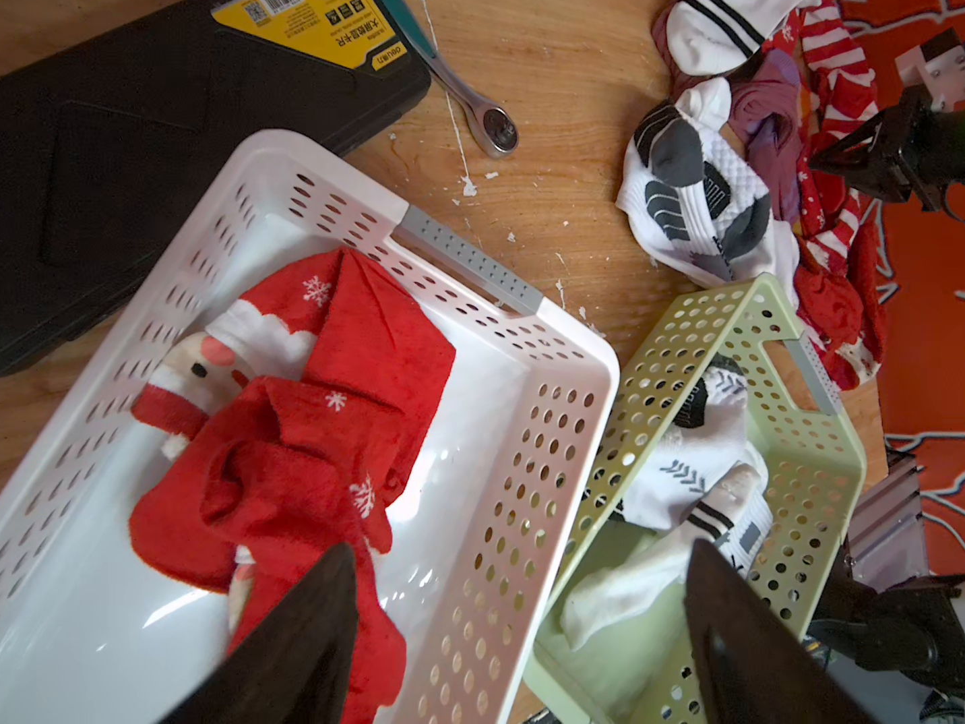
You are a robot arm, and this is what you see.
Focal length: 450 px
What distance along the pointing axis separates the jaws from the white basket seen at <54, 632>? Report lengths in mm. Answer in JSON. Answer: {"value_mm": 53}
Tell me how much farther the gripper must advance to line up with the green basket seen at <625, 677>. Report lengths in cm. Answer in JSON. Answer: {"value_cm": 12.8}
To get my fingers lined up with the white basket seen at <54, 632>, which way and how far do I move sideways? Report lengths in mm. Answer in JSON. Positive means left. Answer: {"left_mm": 201}
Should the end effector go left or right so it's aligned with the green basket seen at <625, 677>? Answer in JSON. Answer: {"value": "right"}
